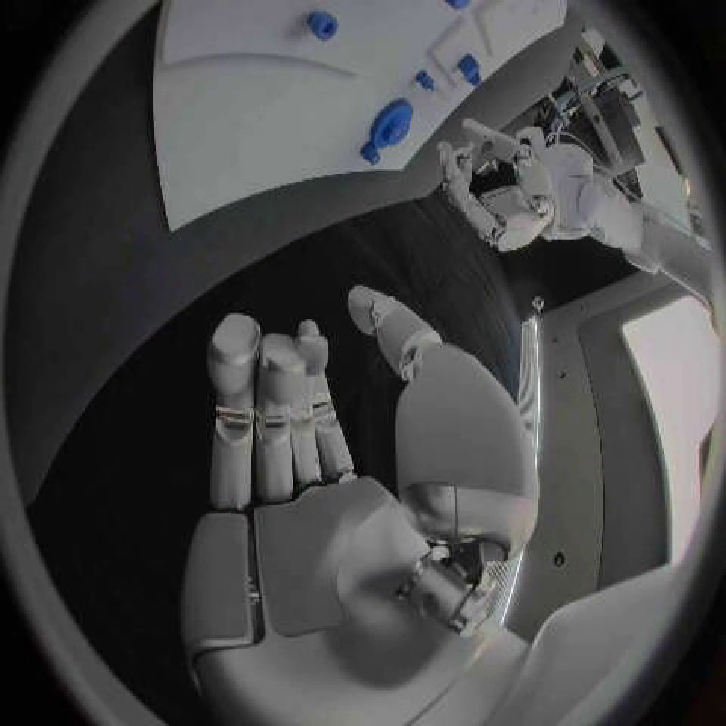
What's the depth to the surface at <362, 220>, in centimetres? 84.3
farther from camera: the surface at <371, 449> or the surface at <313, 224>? surface at <371, 449>
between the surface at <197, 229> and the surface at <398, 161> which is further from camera surface at <398, 161>
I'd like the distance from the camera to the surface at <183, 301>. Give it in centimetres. 19.9
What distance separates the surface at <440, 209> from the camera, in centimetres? 163.3
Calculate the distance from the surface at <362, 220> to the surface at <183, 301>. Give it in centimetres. 82.6
